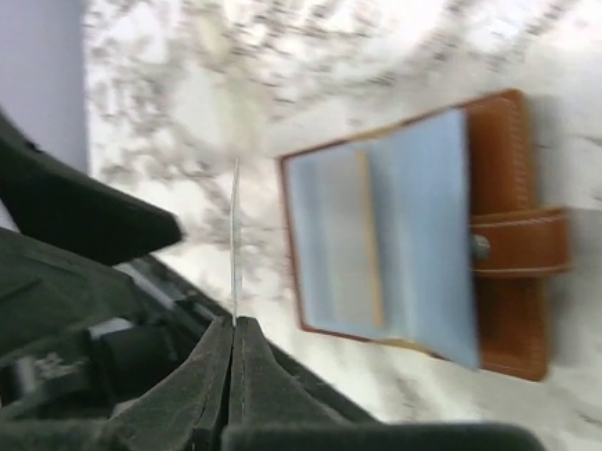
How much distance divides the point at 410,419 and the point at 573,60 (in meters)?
0.174

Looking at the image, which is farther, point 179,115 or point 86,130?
point 86,130

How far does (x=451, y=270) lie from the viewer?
199 mm

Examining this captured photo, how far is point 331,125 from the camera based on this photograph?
289mm

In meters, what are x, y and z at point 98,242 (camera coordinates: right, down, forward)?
(-0.091, 0.008, 0.238)

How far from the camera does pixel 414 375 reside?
0.861 feet

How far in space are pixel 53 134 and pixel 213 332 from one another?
60.6 centimetres

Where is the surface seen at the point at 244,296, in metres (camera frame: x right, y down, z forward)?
(-0.040, 0.051, 0.381)

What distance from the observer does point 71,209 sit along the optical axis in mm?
234

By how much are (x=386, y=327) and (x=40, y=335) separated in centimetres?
15.2

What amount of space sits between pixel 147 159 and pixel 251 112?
178 millimetres

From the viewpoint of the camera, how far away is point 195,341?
0.445m

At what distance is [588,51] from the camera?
0.187 metres

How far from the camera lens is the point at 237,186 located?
370mm

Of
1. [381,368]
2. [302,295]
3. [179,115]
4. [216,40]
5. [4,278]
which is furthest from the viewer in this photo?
[179,115]

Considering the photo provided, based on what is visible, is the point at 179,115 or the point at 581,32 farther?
the point at 179,115

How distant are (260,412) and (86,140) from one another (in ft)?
2.168

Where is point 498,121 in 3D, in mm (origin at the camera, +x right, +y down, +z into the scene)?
(67, -35, 193)

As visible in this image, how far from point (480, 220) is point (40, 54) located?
0.589 meters

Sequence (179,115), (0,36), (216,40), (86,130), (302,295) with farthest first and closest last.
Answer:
1. (86,130)
2. (0,36)
3. (179,115)
4. (216,40)
5. (302,295)

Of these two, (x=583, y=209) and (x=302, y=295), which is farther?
(x=302, y=295)

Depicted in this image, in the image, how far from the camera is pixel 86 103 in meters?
0.606

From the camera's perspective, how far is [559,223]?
0.179 meters
